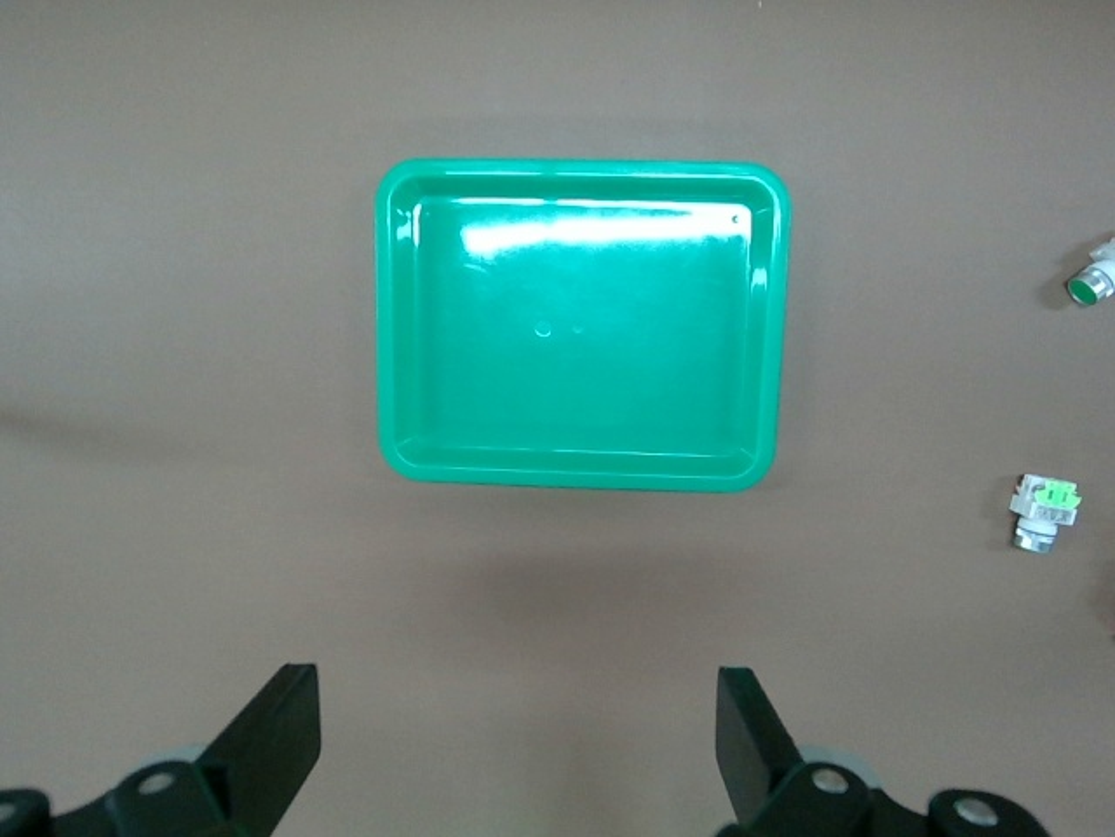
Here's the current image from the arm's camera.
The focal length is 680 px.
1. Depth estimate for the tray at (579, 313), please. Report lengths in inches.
22.7 in
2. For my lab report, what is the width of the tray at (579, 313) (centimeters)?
32.9 cm
